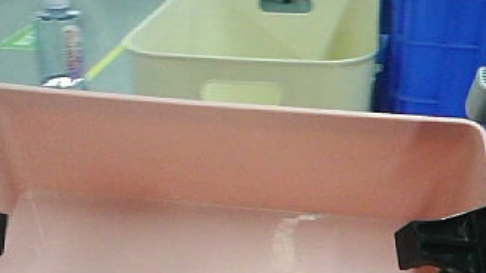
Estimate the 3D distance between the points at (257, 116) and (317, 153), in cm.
5.1
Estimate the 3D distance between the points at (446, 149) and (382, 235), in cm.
8.2
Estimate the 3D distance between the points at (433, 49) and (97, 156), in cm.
34.3
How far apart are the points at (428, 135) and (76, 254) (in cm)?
24.7
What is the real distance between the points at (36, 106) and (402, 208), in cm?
25.8
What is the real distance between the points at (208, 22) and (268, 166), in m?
0.566
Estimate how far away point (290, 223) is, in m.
0.526
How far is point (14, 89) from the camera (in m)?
0.454
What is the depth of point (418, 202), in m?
0.517
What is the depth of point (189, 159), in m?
0.495
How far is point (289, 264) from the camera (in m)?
0.504
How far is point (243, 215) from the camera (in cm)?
52.7
